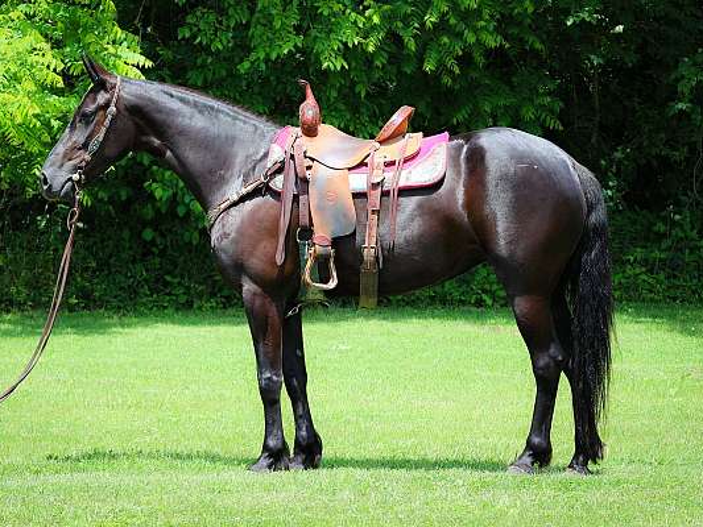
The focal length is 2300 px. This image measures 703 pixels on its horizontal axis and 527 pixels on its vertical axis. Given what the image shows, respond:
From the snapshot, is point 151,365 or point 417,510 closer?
point 417,510

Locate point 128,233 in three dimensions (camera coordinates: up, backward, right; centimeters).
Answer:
(43, -3355, -325)

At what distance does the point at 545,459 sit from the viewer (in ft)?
43.0

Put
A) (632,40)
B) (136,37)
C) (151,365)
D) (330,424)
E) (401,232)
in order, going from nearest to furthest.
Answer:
1. (401,232)
2. (330,424)
3. (151,365)
4. (136,37)
5. (632,40)

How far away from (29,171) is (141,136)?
597 inches

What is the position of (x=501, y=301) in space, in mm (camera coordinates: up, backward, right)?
(-566, -34708, 2265)

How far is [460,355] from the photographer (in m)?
25.3

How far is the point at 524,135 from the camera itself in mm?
13093

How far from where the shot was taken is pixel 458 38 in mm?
31579

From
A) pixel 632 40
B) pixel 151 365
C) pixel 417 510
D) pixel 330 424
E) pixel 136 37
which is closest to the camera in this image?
pixel 417 510

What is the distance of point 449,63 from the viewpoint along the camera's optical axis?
3130 centimetres

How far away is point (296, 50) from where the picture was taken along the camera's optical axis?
32367mm

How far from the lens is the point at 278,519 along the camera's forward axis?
10750 millimetres

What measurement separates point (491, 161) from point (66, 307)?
2106 centimetres

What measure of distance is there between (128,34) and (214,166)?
611 inches

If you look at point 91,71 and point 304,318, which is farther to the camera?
point 304,318

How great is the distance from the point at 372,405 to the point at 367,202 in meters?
6.69

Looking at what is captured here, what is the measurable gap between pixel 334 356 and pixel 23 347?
3709 millimetres

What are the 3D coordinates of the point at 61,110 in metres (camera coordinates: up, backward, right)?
(1.82, -27.28, -3.44)

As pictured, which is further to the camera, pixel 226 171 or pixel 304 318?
pixel 304 318

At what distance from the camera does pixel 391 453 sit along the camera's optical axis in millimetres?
15190

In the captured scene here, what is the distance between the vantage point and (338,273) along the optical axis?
13.3 m

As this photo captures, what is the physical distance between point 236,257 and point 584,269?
6.51ft
